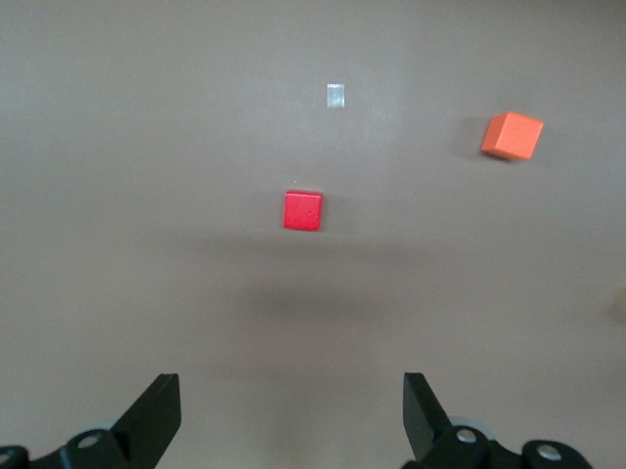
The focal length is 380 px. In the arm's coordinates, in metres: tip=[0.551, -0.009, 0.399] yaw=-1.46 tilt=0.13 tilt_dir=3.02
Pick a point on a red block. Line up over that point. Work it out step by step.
Red block: pixel (303, 205)
Spot straight below the gripper: (316, 227)
Error right in the picture: about -0.017 m
Error up in the picture: about 0.030 m
Picture right, in the arm's axes = (cos(yaw), sin(yaw)) = (cos(-1.46), sin(-1.46)) = (0.111, -0.994)
Picture up, in the arm's axes = (-sin(yaw), cos(yaw)) = (0.994, 0.111)
Move = error right * picture right + error up * picture up = -0.017 * (0.111, -0.994) + 0.030 * (0.994, 0.111) = (0.028, 0.020) m
Goal = tip + move = (0.551, -0.009) + (0.028, 0.020) = (0.579, 0.011) m
Length of the move = sqrt(0.028^2 + 0.020^2) = 0.034 m
Lined up to begin with (within 0.02 m)? 0.034 >= 0.02, so no
